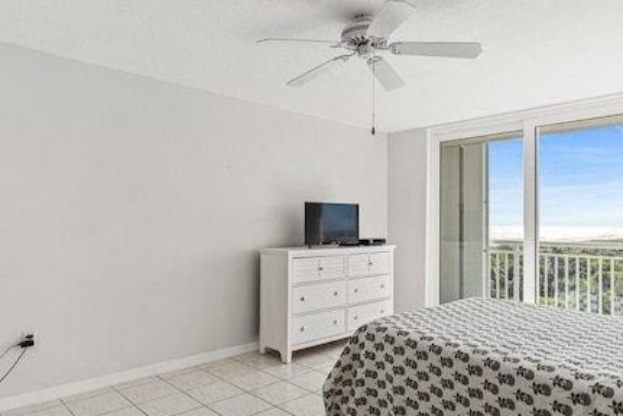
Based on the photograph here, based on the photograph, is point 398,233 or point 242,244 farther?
point 398,233

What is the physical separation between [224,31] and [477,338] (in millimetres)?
2226

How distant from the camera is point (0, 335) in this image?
2769mm

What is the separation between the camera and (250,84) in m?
3.56

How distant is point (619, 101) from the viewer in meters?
3.56

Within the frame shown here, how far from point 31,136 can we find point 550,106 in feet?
13.7

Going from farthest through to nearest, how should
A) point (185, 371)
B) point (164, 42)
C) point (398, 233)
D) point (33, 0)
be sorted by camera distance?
1. point (398, 233)
2. point (185, 371)
3. point (164, 42)
4. point (33, 0)

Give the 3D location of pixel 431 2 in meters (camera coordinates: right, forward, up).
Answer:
(0.61, 2.18, 1.03)

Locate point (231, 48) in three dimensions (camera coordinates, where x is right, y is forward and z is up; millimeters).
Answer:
(-504, 2850, 1024)

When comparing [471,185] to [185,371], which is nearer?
[185,371]

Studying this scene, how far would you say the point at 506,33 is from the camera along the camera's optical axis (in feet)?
8.23

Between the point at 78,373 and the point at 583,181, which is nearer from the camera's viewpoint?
the point at 78,373

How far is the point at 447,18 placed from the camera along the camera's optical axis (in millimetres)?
2332

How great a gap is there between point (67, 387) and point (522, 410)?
290 centimetres

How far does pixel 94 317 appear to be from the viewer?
313 cm

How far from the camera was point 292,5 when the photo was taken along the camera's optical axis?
2262 mm

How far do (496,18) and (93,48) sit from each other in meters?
2.50

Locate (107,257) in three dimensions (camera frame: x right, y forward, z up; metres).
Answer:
(-1.48, 3.20, -0.37)

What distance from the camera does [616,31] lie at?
2423mm

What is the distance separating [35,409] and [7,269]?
914mm

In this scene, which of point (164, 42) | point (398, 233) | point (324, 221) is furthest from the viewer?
point (398, 233)

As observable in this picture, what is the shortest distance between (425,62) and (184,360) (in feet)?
9.82

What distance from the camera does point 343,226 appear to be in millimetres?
4371
